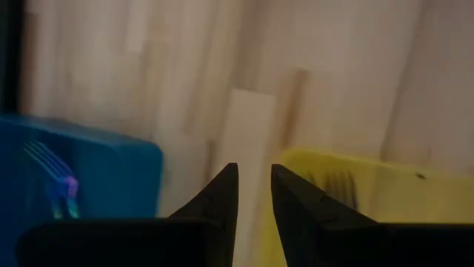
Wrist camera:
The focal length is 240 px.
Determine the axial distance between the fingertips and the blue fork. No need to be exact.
About 134 mm, forward only.
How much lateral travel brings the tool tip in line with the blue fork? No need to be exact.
About 209 mm left, I think.
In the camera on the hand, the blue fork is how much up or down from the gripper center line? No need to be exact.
Nudge it 87 mm down.
